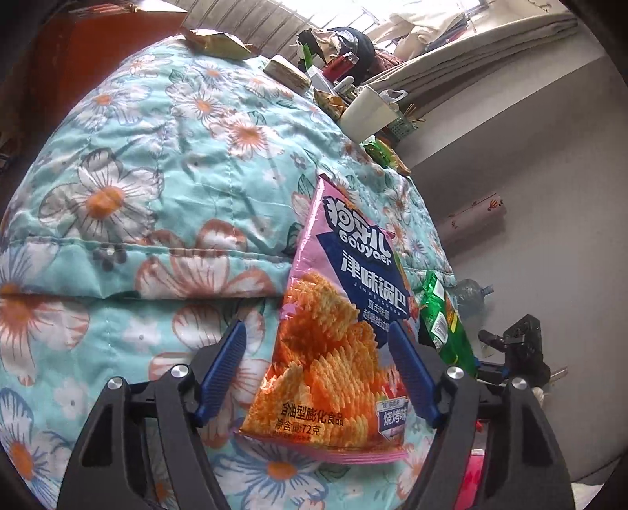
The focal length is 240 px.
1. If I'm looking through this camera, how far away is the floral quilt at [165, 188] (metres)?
0.111 metres
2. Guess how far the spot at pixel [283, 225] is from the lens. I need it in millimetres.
157 millimetres
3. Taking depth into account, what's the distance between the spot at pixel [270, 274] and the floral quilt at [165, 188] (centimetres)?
7.9 centimetres
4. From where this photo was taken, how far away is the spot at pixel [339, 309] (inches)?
5.7 inches
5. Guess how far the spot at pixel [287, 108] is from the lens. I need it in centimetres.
23.6 centimetres
